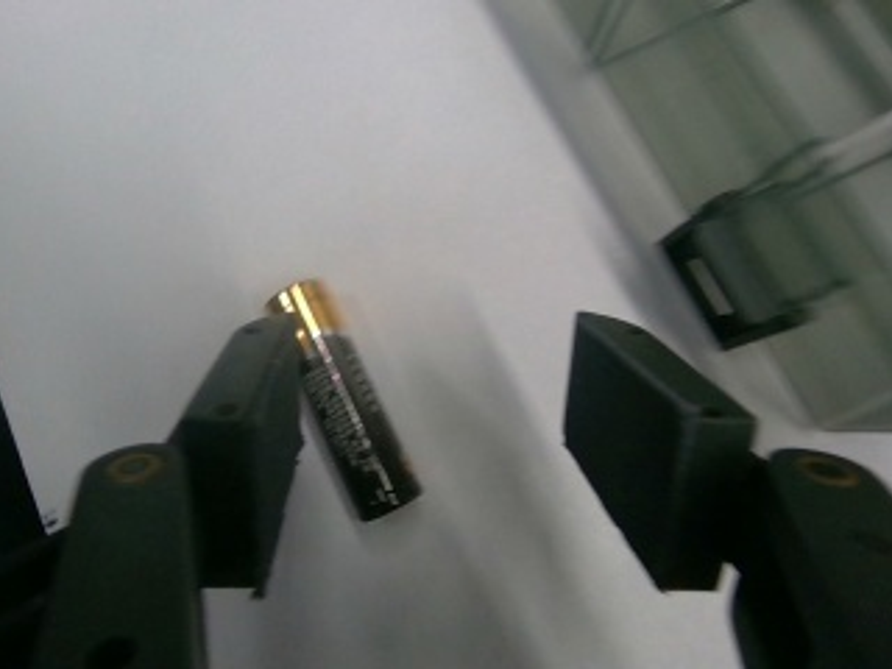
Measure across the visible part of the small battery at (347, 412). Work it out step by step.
Actual size ~ 4.8 cm
Edge pixels: (290, 289), (392, 509)
Size in the image = sqrt((392 - 290)**2 + (509 - 289)**2) = 242 px
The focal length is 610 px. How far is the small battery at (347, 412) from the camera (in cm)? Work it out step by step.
Distance = focal length * actual size / size in the image = 610 * 4.8 / 242 = 12.1 cm
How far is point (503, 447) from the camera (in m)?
0.129
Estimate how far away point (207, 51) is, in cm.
14.9
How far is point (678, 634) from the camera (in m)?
0.121
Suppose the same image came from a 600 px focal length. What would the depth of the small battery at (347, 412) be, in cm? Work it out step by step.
Distance = focal length * actual size / size in the image = 600 * 4.8 / 242 = 11.9 cm
